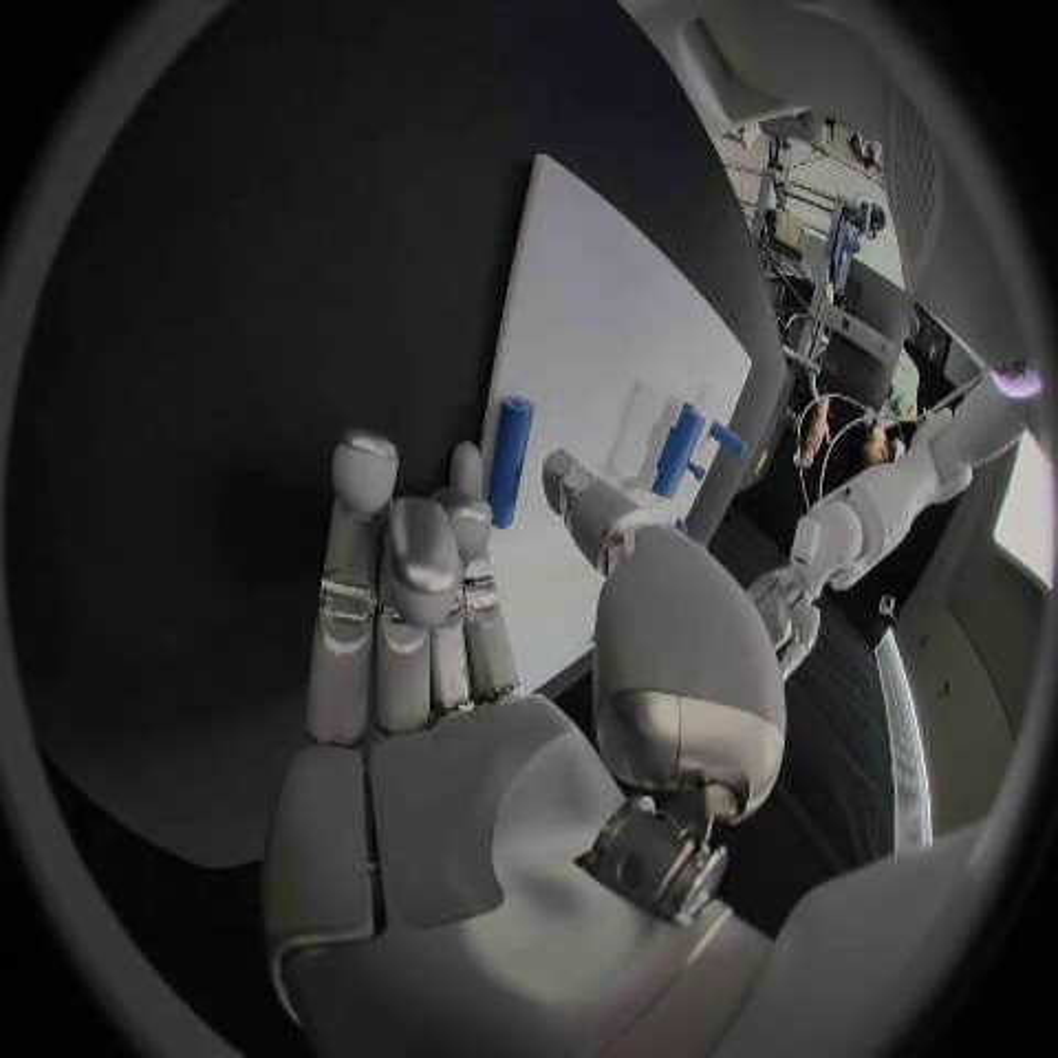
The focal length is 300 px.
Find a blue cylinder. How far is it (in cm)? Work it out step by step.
Location: (682, 441)
Opposite edges: (659, 494), (694, 411)
Span in pixels = √((694 - 659)² + (494 - 411)²) = 90 px
Actual span ≈ 6.1 cm
Distance from the camera = focal length × actual span / span in pixels = 300 × 6.1 / 90 = 20.3 cm
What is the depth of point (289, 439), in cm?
8.5
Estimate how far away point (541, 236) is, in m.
0.10
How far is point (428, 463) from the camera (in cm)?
12.8
